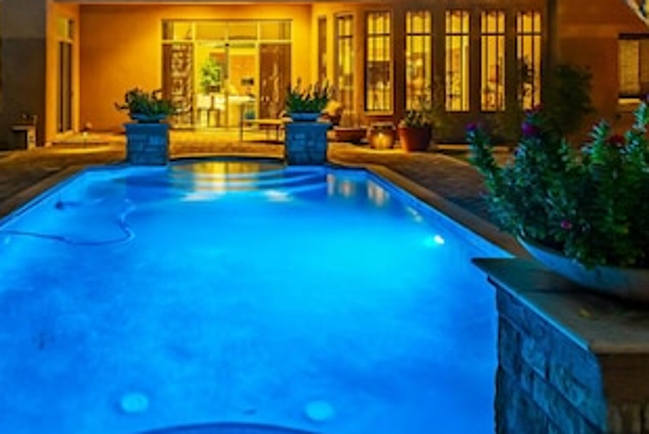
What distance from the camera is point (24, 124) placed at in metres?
15.3

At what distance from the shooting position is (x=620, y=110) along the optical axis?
17111mm

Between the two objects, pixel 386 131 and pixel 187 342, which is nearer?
pixel 187 342

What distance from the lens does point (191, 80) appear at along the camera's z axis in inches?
741

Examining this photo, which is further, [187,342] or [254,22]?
[254,22]

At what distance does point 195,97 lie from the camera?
1897 centimetres

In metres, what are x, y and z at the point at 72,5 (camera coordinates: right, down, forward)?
(-5.25, -4.40, 17.26)

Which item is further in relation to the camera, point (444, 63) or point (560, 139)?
point (444, 63)

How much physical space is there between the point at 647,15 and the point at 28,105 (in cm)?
1043

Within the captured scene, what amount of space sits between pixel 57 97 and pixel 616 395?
1531cm

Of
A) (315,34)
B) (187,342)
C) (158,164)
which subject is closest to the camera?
(187,342)

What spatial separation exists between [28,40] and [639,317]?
566 inches

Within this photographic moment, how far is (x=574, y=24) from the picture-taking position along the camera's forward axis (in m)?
16.6

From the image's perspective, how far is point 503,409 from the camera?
3.55 metres

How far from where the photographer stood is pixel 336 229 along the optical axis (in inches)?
378

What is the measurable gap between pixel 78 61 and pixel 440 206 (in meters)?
12.1

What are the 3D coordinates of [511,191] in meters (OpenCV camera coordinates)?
(0.69, -0.10, 3.32)

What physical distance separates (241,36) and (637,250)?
54.9 feet

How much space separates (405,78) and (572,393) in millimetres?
14421

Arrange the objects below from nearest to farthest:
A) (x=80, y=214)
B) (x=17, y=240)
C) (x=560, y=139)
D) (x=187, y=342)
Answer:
(x=560, y=139) → (x=187, y=342) → (x=17, y=240) → (x=80, y=214)

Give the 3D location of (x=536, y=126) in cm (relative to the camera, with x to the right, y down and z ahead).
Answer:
(83, -36, 353)

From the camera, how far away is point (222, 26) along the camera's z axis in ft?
61.3

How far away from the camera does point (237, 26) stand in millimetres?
18662
